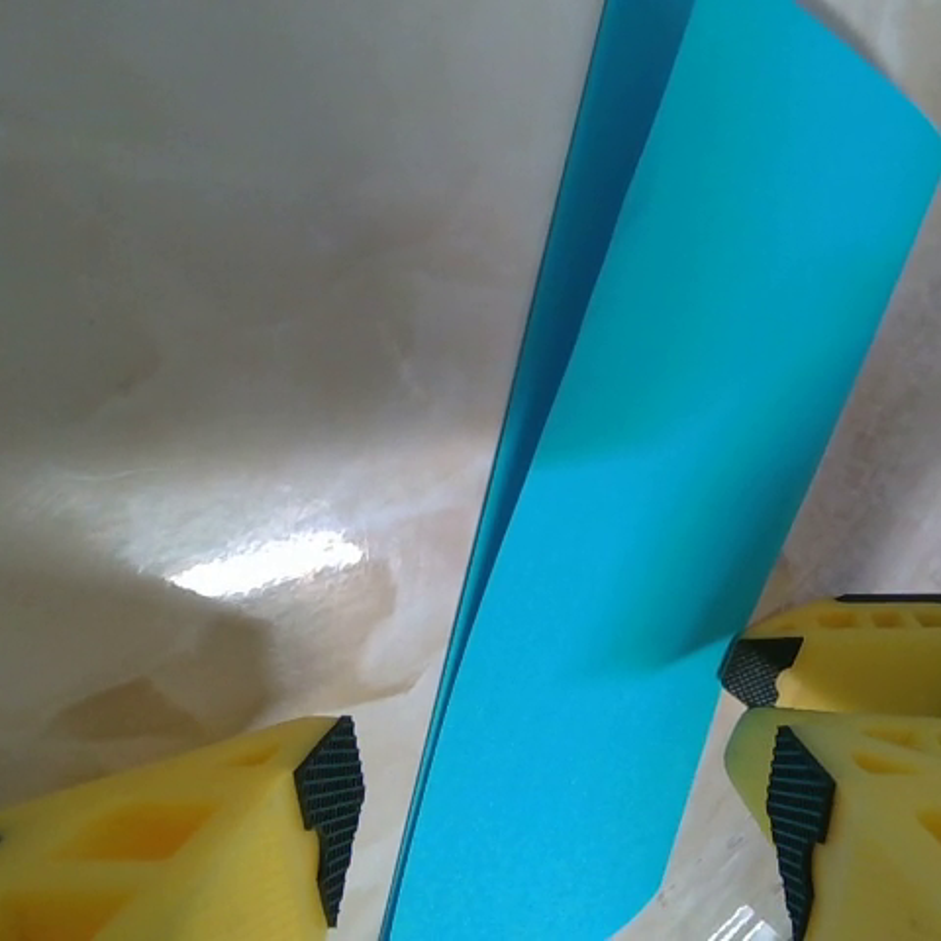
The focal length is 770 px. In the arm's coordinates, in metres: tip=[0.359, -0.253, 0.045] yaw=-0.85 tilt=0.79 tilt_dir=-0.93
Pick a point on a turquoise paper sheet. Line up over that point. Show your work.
Turquoise paper sheet: pixel (726, 249)
Spot straight below the gripper: (422, 643)
Error right in the image ≈ 0.063 m
Error up in the image ≈ 0.047 m
Image right, in the arm's axes = (cos(yaw), sin(yaw)) = (cos(-0.85), sin(-0.85)) = (0.660, -0.751)
Image up, in the arm's axes = (-sin(yaw), cos(yaw)) = (0.751, 0.660)
Move = error right · image right + error up · image up = 0.063 · (0.660, -0.751) + 0.047 · (0.751, 0.660) = (0.077, -0.016) m
New position = tip + move = (0.359, -0.253) + (0.077, -0.016) = (0.436, -0.269) m
Length of the move = √(0.077² + (-0.016)²) = 0.079 m
Lined up before the move (within 0.02 m)? 0.079 ≥ 0.02, so no
